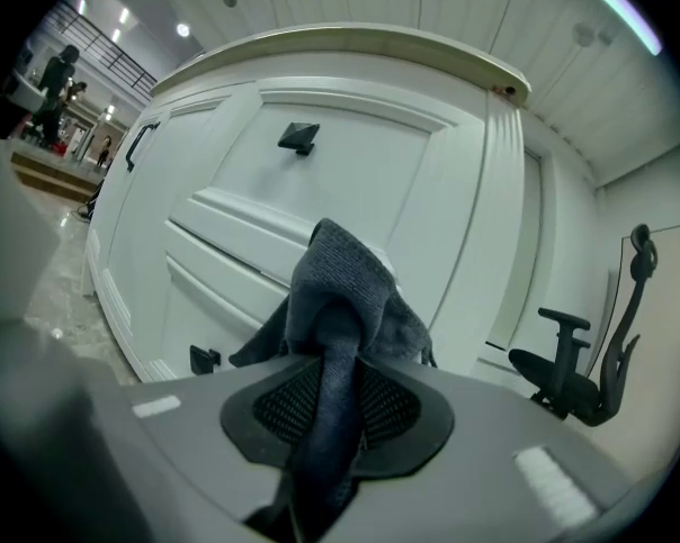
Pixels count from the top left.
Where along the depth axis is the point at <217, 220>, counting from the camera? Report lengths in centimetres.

I'd say 13.4cm.

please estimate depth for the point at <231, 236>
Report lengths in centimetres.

That's 13.1cm.

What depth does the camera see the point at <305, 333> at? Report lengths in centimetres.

Looks like 10.3cm.

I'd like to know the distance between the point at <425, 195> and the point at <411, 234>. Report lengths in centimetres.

Straight line: 3.4cm.

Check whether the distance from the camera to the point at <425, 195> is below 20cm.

Yes

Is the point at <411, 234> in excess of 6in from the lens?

No

